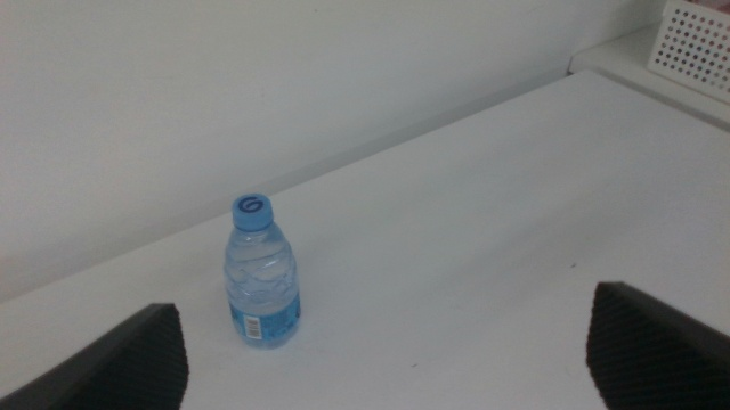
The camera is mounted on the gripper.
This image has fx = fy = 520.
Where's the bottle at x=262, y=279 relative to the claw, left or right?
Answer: left
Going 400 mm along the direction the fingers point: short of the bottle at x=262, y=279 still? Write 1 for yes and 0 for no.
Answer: 0
